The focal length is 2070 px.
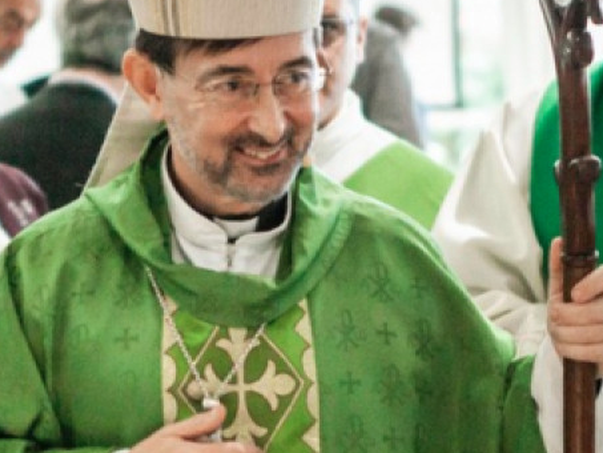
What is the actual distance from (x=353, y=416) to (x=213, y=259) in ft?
0.88

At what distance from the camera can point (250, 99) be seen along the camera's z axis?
99.8 inches

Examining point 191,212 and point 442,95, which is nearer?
point 191,212

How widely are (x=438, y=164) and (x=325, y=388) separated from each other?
131 centimetres

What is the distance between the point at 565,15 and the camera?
241 cm

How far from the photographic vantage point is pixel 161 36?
262cm

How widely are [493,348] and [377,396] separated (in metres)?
0.16

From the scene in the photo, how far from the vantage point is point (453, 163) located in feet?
31.5

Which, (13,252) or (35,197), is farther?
(35,197)

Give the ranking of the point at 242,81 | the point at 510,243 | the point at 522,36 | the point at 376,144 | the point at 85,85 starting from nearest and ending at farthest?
the point at 242,81
the point at 510,243
the point at 376,144
the point at 85,85
the point at 522,36

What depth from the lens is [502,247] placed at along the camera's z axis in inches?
127

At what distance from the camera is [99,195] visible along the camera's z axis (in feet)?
8.70

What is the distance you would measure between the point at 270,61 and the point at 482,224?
2.74 ft

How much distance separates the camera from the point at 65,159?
4.81 metres

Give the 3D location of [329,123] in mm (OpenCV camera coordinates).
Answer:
(51, -188, 3783)

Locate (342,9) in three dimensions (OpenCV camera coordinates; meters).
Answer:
(0.07, -0.38, 3.60)

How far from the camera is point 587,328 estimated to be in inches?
94.2

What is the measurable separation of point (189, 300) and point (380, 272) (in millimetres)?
243

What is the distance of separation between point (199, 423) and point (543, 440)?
1.41ft

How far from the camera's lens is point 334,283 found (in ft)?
8.58

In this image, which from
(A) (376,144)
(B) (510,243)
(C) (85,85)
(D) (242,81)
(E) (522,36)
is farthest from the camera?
(E) (522,36)

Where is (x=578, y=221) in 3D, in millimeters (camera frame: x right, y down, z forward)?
(322, -6, 2442)

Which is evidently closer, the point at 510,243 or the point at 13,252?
the point at 13,252
